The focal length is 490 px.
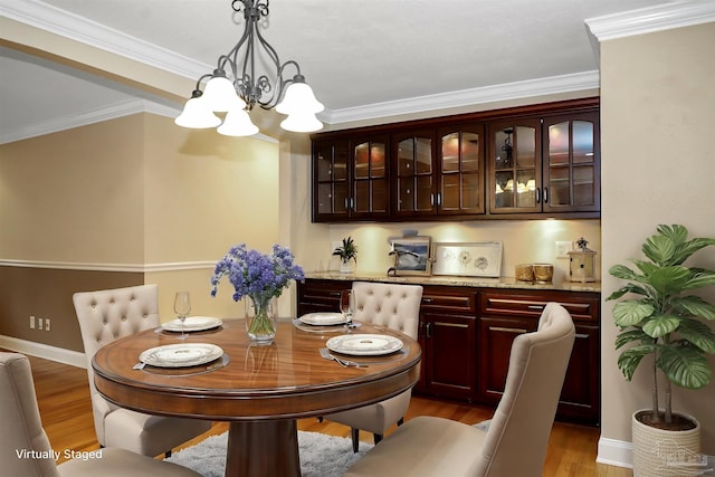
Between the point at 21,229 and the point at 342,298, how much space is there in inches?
204

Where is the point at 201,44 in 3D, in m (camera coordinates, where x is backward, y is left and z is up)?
(-3.11, 0.98, 1.23)

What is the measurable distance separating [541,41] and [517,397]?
2529mm

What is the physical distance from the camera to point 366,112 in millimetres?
4551

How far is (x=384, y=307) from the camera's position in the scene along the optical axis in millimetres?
2867

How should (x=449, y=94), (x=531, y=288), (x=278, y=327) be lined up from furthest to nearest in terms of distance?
(x=449, y=94) → (x=531, y=288) → (x=278, y=327)

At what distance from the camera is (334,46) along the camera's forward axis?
3.12 metres

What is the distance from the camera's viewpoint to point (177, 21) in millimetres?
2785

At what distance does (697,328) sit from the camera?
94.9 inches

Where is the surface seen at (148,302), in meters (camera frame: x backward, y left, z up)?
(-2.72, 1.16, -0.35)

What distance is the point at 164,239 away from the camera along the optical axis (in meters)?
4.63

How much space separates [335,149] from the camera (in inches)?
183

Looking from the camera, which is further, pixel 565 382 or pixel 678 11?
pixel 565 382

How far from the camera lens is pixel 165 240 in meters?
4.64

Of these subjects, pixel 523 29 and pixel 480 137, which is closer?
pixel 523 29

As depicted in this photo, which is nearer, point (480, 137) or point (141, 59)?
point (141, 59)

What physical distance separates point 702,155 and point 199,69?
3.17m

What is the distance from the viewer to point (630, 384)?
279 centimetres

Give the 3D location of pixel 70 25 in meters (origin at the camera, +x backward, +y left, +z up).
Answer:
(-2.73, 1.59, 1.18)

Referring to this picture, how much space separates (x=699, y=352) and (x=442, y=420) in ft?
4.56

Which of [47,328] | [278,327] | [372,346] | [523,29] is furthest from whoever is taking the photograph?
[47,328]

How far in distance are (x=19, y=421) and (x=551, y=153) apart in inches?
139

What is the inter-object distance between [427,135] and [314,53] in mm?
1329
